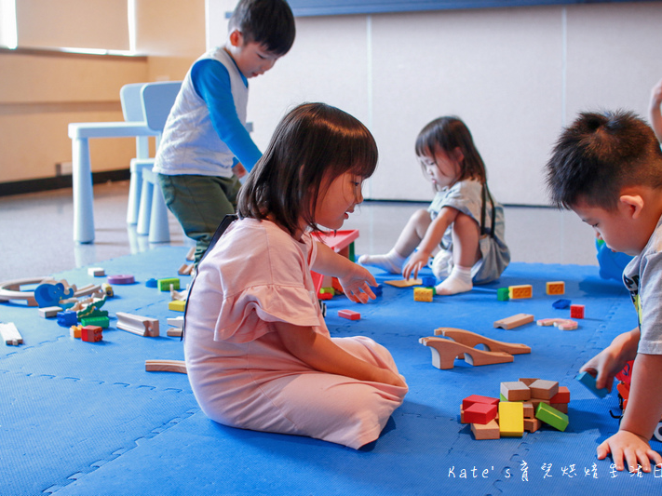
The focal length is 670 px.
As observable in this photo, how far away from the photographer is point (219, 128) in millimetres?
1855

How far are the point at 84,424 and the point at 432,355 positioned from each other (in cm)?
69

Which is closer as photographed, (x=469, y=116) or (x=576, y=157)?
(x=576, y=157)

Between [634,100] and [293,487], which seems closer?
[293,487]

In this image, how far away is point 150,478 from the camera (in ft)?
3.07

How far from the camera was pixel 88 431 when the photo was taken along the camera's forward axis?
1090 millimetres

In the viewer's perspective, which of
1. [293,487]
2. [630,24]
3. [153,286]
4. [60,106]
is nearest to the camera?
[293,487]

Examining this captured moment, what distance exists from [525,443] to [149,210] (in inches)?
96.5

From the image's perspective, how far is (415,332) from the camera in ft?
5.30

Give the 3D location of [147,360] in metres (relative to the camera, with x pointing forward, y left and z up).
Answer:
(1.41, 0.39, -0.24)

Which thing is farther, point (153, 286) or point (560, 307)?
point (153, 286)

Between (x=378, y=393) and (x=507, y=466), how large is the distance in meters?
0.22

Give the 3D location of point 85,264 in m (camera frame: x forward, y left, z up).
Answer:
(2.47, 0.91, -0.06)

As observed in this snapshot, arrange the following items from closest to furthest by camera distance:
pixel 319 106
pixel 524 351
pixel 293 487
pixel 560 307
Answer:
pixel 293 487
pixel 319 106
pixel 524 351
pixel 560 307

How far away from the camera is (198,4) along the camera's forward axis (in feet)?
18.6

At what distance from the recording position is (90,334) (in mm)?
1558

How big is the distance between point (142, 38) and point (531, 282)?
4.57m

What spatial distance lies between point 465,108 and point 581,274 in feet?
6.13

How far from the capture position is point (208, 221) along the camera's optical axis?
1.99 meters

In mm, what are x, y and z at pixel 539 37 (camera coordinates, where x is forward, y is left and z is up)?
(3659, -1138, 1149)

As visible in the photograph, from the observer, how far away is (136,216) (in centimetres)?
342

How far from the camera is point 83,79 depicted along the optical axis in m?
4.89

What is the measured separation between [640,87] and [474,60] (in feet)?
2.90
